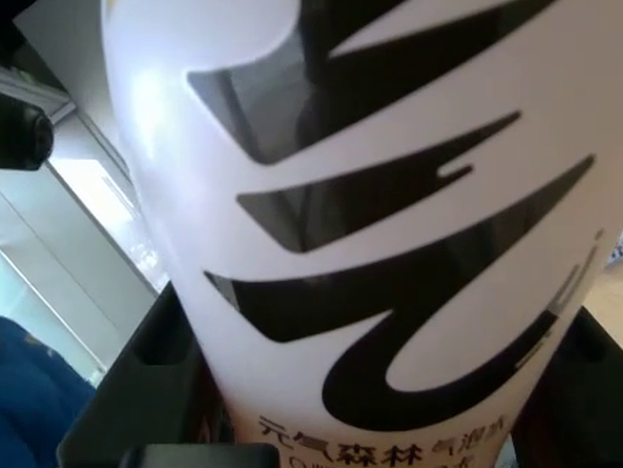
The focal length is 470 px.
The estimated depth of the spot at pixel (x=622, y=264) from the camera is 49.6cm.
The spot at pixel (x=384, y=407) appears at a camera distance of 6.7cm.
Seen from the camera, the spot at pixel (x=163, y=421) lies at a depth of 7.1cm.
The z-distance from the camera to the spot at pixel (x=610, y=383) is 7.4cm.
